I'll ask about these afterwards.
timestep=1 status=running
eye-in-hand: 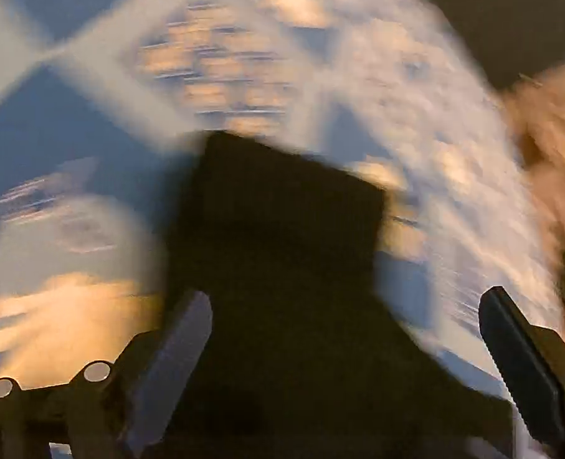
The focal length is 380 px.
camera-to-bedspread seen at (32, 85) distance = 19.1 cm
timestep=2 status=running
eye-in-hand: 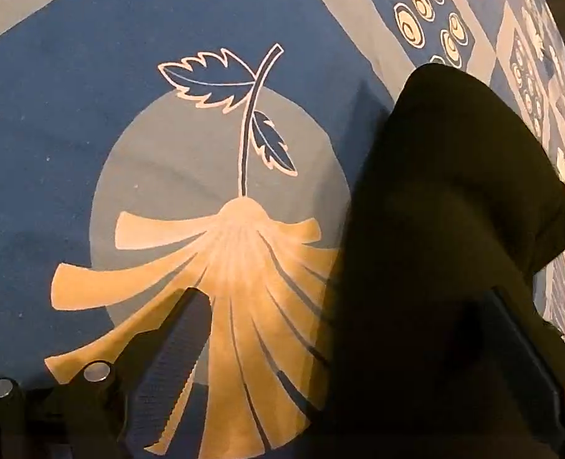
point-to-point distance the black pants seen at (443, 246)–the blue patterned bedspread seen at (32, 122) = 14.8 cm
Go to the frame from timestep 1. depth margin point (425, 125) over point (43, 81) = 43.9 cm
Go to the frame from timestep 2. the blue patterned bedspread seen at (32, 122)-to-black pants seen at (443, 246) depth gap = 4.5 cm
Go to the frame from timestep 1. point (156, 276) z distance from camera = 21.6 cm
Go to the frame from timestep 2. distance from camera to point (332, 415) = 13.8 cm
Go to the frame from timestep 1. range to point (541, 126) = 216.1 cm
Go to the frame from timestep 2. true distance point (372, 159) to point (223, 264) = 9.3 cm
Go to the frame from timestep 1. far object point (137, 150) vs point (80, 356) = point (137, 150)
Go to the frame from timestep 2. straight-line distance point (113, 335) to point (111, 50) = 8.9 cm
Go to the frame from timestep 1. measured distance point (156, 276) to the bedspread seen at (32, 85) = 14.5 cm
